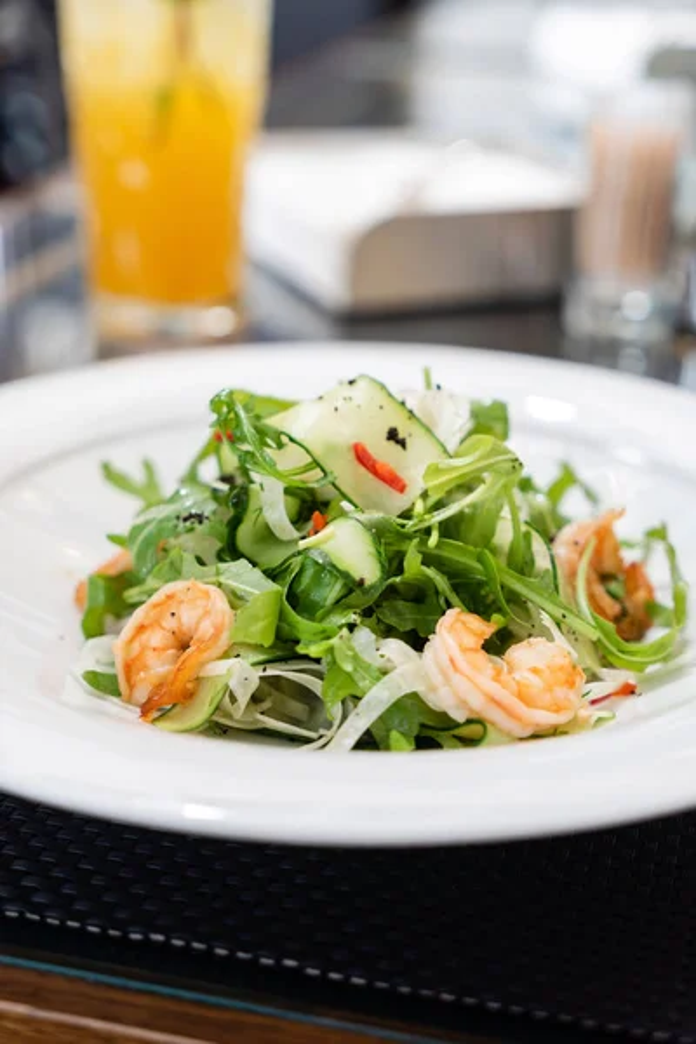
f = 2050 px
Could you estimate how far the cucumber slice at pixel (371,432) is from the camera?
0.598 m

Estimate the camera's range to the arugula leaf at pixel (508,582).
0.578 m

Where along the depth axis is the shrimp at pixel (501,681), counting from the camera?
0.533 m

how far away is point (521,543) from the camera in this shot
0.594 m

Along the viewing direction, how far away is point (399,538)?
0.580 m

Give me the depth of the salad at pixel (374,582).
0.564 m

